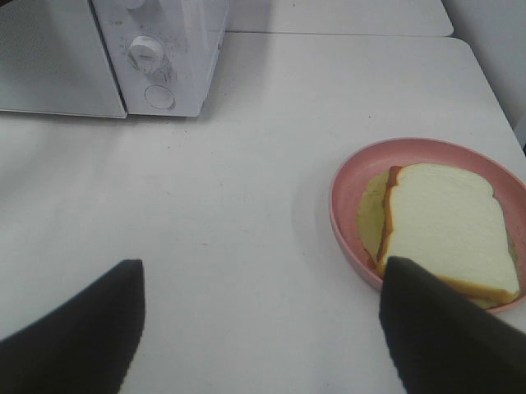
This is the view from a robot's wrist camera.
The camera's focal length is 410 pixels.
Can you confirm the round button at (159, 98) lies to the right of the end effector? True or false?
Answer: False
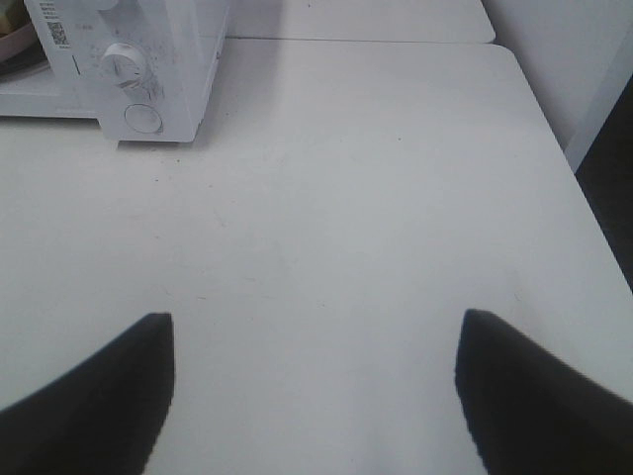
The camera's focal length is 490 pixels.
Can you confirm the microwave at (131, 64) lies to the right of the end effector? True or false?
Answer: False
